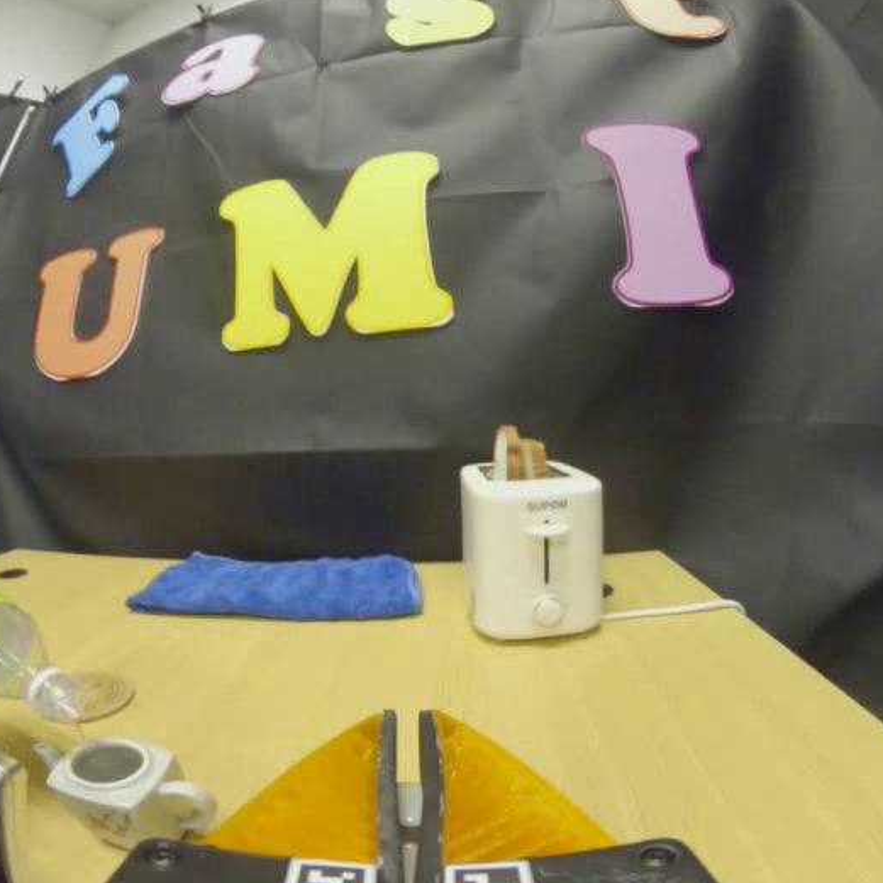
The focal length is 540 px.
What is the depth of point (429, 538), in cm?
74.0
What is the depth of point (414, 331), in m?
0.709
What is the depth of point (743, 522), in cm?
62.1
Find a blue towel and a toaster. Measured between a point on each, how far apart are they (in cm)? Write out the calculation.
Blue towel: pixel (331, 588), depth ≈ 62.4 cm
Toaster: pixel (534, 517), depth ≈ 46.4 cm
Gap across the image ≈ 23.2 cm
Depth gap = 62.4 - 46.4 = 16.0 cm
Distance = √(gap across the image² + depth gap²) = √(23.2² + 16.0²) = 28.2 cm
